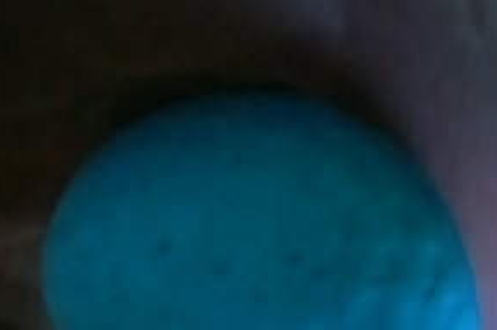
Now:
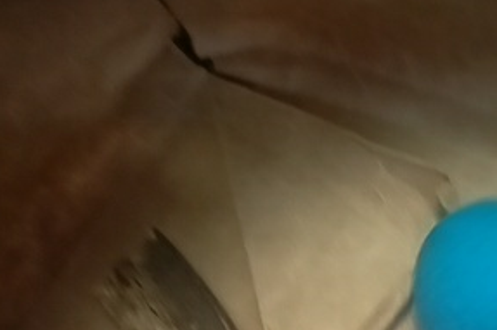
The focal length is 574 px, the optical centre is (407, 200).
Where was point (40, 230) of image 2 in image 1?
out of view
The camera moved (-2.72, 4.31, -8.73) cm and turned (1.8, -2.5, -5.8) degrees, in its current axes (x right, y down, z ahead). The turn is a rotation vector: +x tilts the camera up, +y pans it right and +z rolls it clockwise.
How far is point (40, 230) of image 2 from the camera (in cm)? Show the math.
Match in image 1: out of view, so can't triangulate
Estimated depth ≈ 15.2 cm
